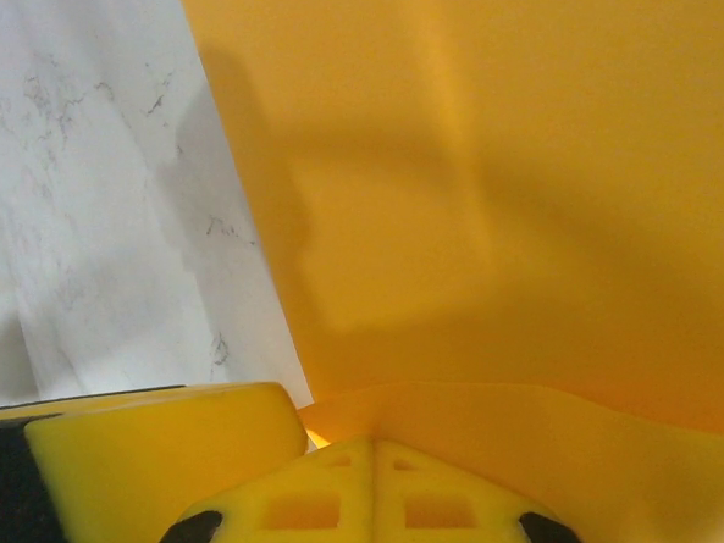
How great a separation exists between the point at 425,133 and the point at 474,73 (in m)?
0.011

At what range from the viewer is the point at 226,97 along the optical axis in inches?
4.17

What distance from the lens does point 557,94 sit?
5.4 centimetres

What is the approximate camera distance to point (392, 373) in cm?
8.5

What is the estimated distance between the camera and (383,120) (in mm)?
73

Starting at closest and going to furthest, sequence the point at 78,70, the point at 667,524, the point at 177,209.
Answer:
the point at 667,524, the point at 177,209, the point at 78,70

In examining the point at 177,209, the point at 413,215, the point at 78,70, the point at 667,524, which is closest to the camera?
the point at 667,524

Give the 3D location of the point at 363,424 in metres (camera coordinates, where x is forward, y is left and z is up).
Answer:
(0.092, 0.000, -0.029)

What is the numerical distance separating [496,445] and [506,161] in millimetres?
41

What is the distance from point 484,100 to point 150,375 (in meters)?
0.181

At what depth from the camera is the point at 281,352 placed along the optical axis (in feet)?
0.372

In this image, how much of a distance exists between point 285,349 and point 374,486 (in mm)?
48

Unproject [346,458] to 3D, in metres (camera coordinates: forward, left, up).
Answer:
(0.080, 0.003, -0.031)

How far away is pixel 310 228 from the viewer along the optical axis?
9.3 cm

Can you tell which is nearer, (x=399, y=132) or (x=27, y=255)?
(x=399, y=132)

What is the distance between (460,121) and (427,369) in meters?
0.039

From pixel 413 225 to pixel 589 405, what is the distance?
3.5cm

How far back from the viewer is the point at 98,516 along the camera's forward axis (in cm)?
6.5

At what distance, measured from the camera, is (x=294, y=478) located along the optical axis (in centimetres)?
7.3

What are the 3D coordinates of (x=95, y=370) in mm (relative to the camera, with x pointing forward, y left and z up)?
(272, 151, -56)

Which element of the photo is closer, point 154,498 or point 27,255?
point 154,498

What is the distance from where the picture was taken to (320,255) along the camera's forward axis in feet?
0.304

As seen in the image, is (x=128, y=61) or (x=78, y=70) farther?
(x=78, y=70)
